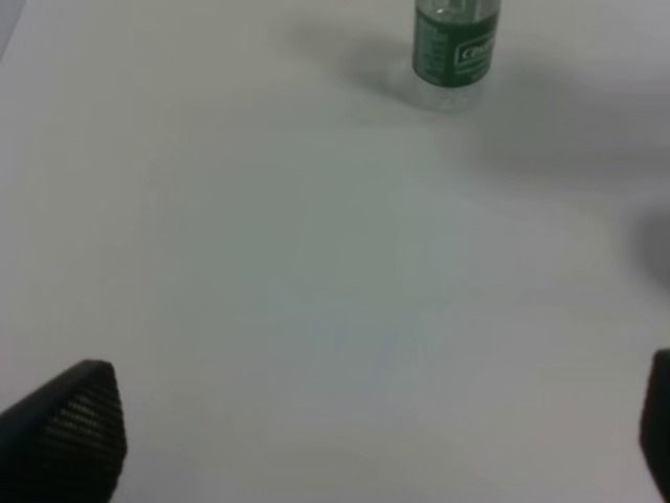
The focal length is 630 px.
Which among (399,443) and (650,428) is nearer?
(650,428)

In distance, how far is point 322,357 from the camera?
0.344 metres

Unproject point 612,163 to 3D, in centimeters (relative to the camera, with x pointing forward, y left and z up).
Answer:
(42.2, -17.9, 6.0)

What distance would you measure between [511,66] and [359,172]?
15.8 centimetres

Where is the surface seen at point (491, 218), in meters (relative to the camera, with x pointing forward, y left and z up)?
(0.398, -0.094, 0.023)

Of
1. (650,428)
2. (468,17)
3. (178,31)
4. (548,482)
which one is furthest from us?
(178,31)

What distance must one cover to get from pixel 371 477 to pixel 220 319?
0.399 ft

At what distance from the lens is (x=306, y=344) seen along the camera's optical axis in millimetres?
349

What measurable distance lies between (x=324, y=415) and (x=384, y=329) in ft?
0.195

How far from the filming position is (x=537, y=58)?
19.31 inches

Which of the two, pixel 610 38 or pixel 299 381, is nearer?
pixel 299 381

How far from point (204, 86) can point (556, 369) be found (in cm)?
32.1

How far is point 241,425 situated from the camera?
0.323 metres

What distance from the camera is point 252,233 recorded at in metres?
0.397

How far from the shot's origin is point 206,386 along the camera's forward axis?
336 millimetres

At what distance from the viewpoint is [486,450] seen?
31.2 centimetres

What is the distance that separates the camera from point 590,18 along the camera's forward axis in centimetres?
51.8

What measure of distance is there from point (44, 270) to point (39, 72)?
197mm

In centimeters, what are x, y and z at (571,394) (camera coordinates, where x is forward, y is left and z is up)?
(32.8, -11.8, -7.1)

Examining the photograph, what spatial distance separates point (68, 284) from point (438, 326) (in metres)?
0.217

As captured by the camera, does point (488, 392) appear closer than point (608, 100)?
Yes

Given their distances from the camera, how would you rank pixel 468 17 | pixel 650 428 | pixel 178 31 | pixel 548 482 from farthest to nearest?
1. pixel 178 31
2. pixel 468 17
3. pixel 548 482
4. pixel 650 428

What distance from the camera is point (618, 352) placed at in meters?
0.341
